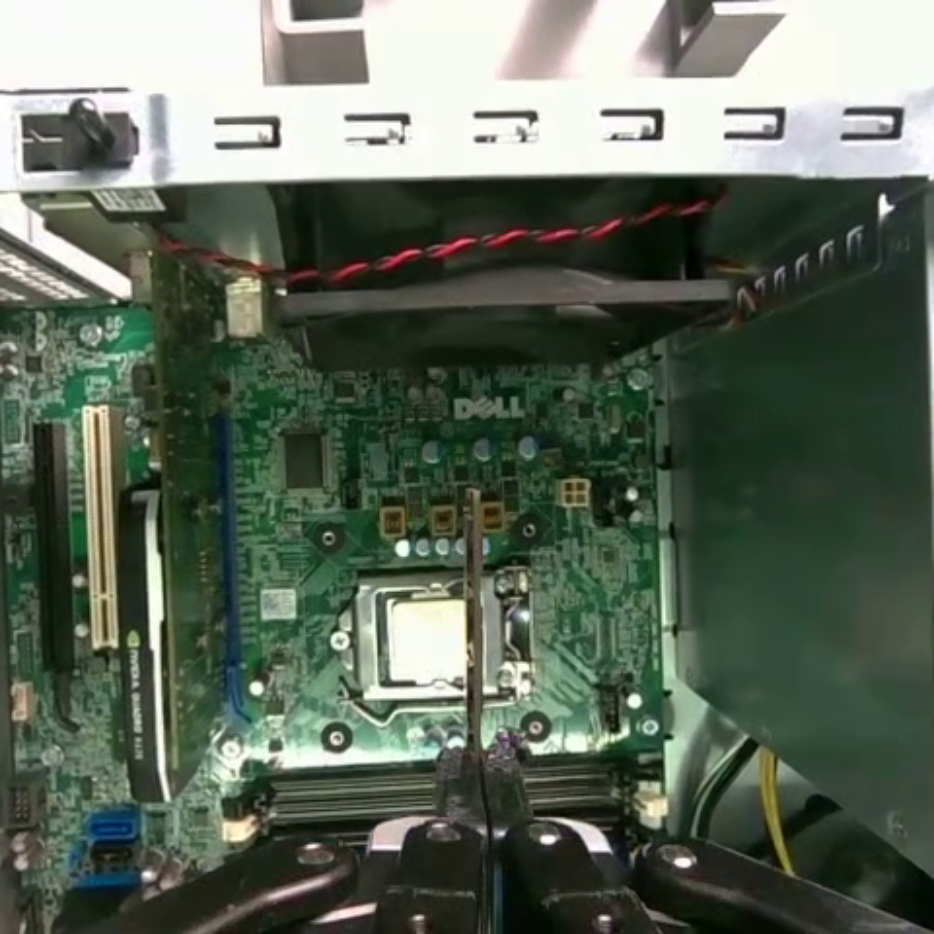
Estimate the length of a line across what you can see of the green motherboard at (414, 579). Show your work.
True span ≈ 24.4 cm
Opposite edges: (7, 588), (656, 575)
Span in pixels = √((656 − 7)² + (588 − 575)²) = 649 px
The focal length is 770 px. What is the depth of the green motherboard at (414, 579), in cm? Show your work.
Depth = focal length × true span / span in pixels = 770 × 24.4 / 649 = 28.9 cm
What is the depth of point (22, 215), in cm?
19.5
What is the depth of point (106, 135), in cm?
12.7
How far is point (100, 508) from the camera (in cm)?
27.2
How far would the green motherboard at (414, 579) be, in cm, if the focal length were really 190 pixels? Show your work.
Depth = focal length × true span / span in pixels = 190 × 24.4 / 649 = 7.1 cm
